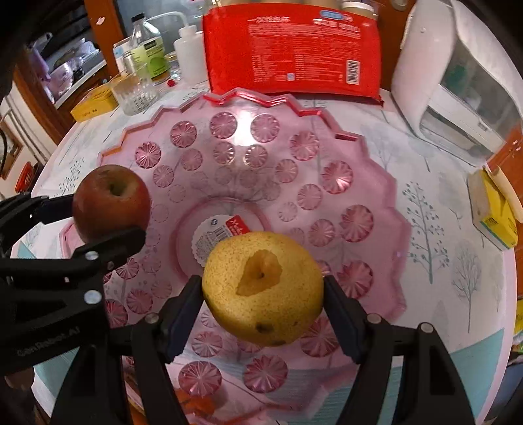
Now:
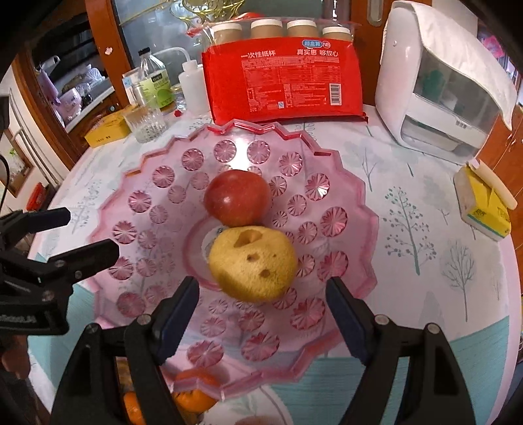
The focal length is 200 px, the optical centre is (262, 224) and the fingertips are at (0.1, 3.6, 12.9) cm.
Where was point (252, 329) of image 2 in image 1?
[254, 351]
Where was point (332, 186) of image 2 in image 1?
[356, 179]
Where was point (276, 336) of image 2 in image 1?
[283, 363]
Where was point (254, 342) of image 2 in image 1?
[257, 368]
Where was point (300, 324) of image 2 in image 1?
[313, 350]
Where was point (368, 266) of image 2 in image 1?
[397, 286]
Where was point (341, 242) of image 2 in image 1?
[364, 249]
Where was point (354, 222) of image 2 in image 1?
[381, 227]
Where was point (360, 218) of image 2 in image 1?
[388, 223]
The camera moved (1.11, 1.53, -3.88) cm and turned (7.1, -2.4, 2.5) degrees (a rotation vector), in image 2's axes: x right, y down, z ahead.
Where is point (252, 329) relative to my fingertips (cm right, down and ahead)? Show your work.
Match in image 1: (254, 351)
Lens distortion: too large to triangulate
Depth ≈ 14.1 cm
Right of the camera ≈ -0.7 cm
Down from the camera ≈ 8.2 cm
From the fingertips = (right, down, depth) − fingertips = (-0.7, 8.2, 14.1) − (0.1, 3.6, 12.9) = (-0.8, 4.6, 1.2) cm
Between the fingers? no
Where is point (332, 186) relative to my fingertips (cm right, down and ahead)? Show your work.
Match in image 1: (356, 179)
Lens distortion: too large to triangulate
Depth ≈ 18.4 cm
Right of the camera ≈ 6.8 cm
Down from the camera ≈ -3.7 cm
From the fingertips = (right, down, depth) − fingertips = (6.8, -3.7, 18.4) − (0.1, 3.6, 12.9) = (6.7, -7.3, 5.5) cm
Between the fingers? no
